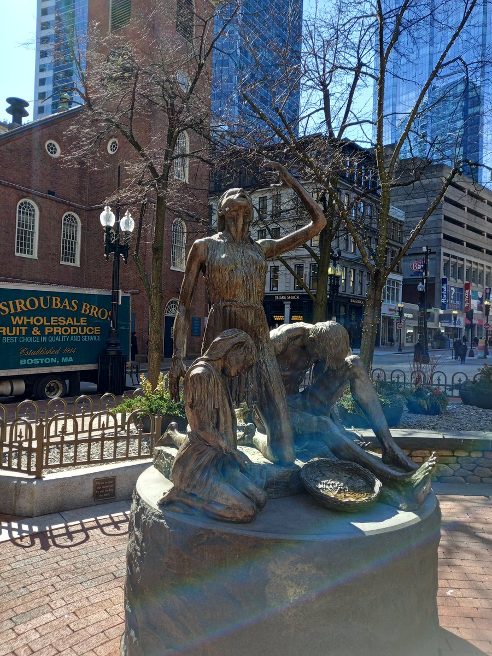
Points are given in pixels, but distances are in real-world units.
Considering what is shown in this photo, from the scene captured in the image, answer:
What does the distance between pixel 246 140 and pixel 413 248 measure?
54.3 meters

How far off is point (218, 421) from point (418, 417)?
288 inches

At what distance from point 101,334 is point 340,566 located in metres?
13.8

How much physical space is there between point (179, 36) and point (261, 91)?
21.3 feet

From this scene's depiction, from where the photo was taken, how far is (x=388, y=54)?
391 inches

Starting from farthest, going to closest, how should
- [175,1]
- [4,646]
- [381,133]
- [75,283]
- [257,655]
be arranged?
[75,283] > [175,1] > [381,133] > [4,646] > [257,655]

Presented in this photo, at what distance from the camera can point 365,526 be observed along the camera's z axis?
2.66 meters

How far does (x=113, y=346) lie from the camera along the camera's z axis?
569 inches

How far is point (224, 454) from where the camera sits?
2910 millimetres

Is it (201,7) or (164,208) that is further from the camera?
(201,7)

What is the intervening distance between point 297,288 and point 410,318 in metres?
23.2

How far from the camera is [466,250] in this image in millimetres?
64750

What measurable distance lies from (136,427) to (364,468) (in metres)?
4.75

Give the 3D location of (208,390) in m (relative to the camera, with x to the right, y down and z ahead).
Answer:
(-0.24, 0.39, 2.85)

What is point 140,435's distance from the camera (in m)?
6.18

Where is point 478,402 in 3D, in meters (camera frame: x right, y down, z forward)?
(5.27, 1.70, 10.38)

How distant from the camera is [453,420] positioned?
8.95 meters

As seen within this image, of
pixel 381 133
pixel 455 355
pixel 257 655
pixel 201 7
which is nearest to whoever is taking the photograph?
pixel 257 655

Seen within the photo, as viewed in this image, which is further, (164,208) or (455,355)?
(455,355)

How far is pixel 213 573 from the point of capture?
2.58 m

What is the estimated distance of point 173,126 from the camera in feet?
38.7

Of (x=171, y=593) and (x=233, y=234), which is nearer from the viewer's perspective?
(x=171, y=593)

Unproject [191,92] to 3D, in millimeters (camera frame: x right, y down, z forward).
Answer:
(-1388, -6018, 11648)
